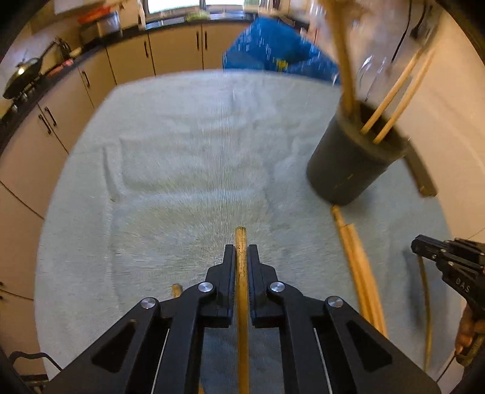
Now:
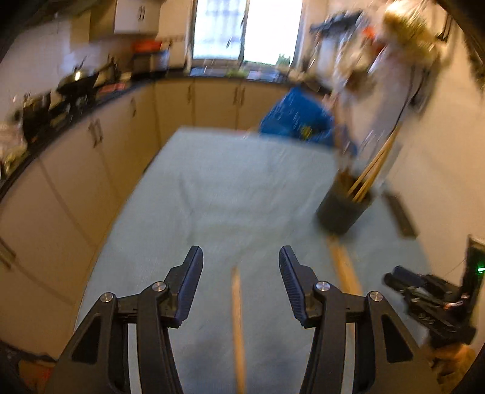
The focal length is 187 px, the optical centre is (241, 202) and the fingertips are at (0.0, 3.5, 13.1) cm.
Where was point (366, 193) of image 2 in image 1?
[390, 130]
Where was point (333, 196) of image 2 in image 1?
[343, 134]
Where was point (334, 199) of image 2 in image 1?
[344, 138]
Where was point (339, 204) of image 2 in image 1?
[353, 146]
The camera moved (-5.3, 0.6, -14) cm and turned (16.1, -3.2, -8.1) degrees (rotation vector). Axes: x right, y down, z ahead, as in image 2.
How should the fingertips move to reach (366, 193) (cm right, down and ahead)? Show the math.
In image 1: (390, 130)
Lens distortion: too large to triangulate
Depth by eye ≈ 27.1 cm
Right of the camera ≈ 21.6 cm
Down from the camera ≈ -1.5 cm
From the fingertips = (right, down, depth) - fingertips = (21.6, -1.5, 27.1) - (0.0, 3.5, 13.1) = (21.6, -5.0, 14.0) cm
Between the fingers? no
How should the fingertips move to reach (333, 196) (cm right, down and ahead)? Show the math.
In image 1: (343, 134)
Lens distortion: large, but it mostly cancels out here
Corrected for the turn = (343, 134) rotated by (-16.1, 3.2, 8.1) degrees = (356, 203)
Parallax in x = 356 - 333 = 23 px
Pixels from centre = 356 - 241 = 115 px
Depth = (focal length * move right - pixels from centre * move ahead) / parallax = (187 * (-5.3) - 115 * (-14)) / 23 = (-991.1 - (-1610)) / 23 = 618.9 / 23 = 26.9 cm
Right of the camera ≈ 14.6 cm
Down from the camera ≈ -0.9 cm
From the fingertips = (right, down, depth) - fingertips = (14.6, -0.9, 26.9) - (0.0, 3.5, 13.1) = (14.6, -4.4, 13.8) cm
Between the fingers? no
